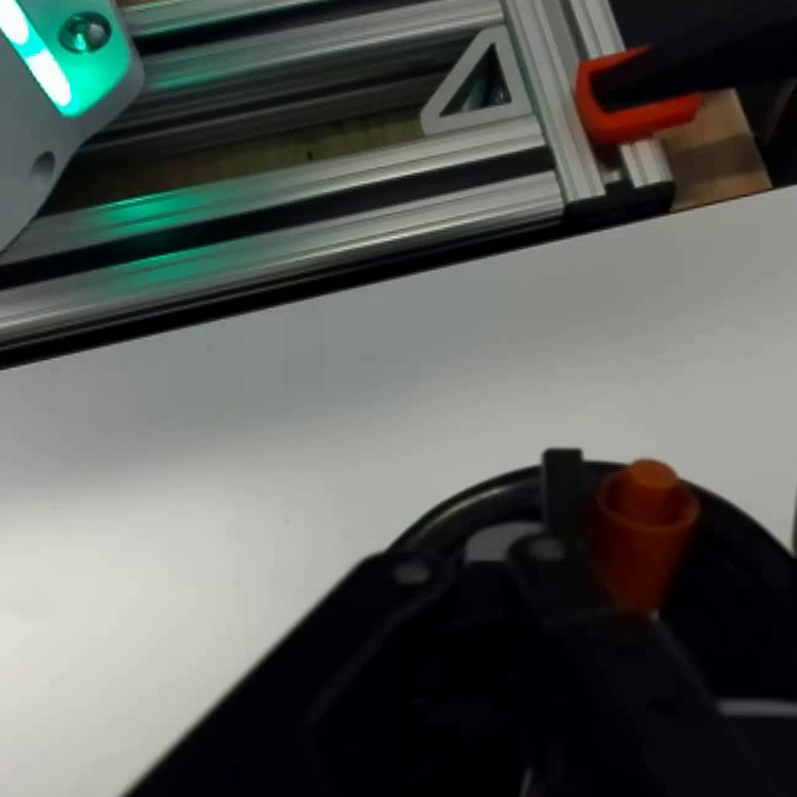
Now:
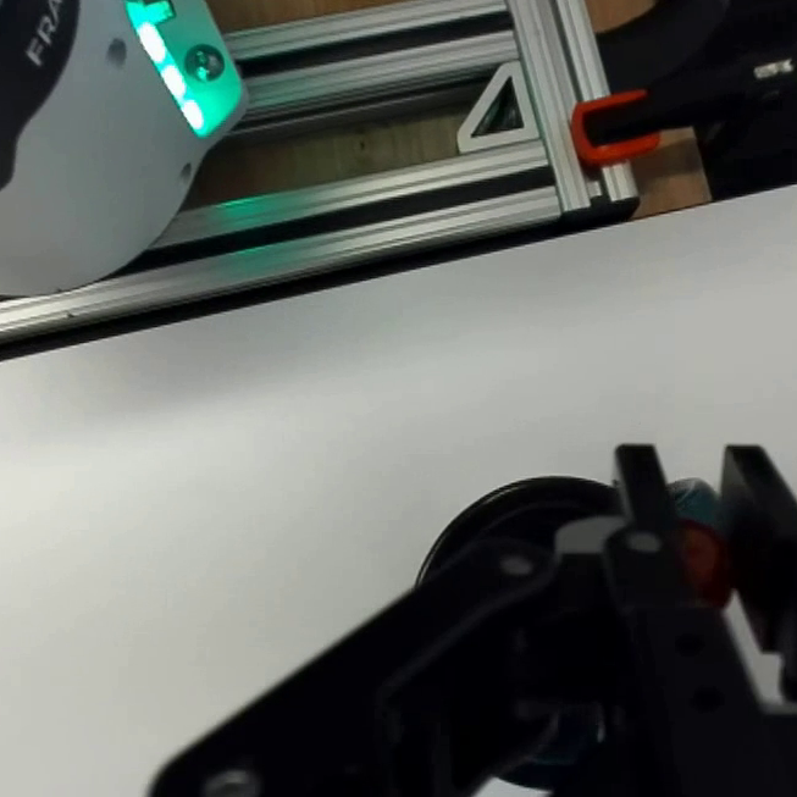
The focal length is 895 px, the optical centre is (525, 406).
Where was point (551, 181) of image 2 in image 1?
[549, 165]
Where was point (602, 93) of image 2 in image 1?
[615, 50]
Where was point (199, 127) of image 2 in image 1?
[65, 104]
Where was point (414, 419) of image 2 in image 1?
[357, 493]
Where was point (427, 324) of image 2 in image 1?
[380, 357]
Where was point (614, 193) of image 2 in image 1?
[639, 177]
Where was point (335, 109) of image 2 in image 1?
[271, 104]
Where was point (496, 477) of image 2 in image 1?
hidden
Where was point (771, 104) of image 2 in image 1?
out of view
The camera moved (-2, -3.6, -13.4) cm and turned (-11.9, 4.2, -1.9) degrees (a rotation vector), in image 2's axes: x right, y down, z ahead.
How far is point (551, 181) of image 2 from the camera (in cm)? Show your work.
In image 1: (549, 165)
Lens distortion: small
Corrected for the turn = (549, 165) rotated by (11.9, -4.2, 1.9) degrees = (494, -50)
Disparity in y = -50 - 181 = -231 px
Pixels from centre = -50 - 406 = -456 px
Depth = (focal length × move down - pixels from centre × move ahead) / disparity = (895 × (-3.6) - (-456) × (-13.4)) / (-231) = (-3222 - 6110.4) / (-231) = -9332.4 / (-231) = 40.4 cm
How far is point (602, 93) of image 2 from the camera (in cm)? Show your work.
In image 1: (615, 50)
Lens distortion: small
Corrected for the turn = (615, 50) rotated by (11.9, -4.2, 1.9) degrees = (572, -183)
Disparity in y = -183 - 93 = -276 px
Pixels from centre = -183 - 406 = -589 px
Depth = (focal length × move down - pixels from centre × move ahead) / disparity = (895 × (-3.6) - (-589) × (-13.4)) / (-276) = (-3222 - 7892.6) / (-276) = -11114.6 / (-276) = 40.3 cm
